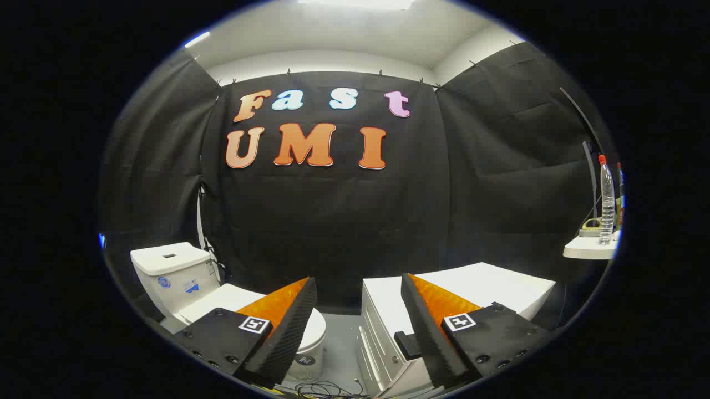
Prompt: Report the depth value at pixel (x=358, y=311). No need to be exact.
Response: 118 cm.

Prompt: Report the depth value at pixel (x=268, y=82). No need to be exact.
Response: 104 cm.

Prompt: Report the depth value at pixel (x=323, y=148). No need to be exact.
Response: 110 cm.

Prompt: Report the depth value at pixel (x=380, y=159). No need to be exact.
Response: 114 cm.

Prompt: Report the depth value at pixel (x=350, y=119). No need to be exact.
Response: 111 cm.

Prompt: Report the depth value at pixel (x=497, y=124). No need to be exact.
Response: 75 cm.

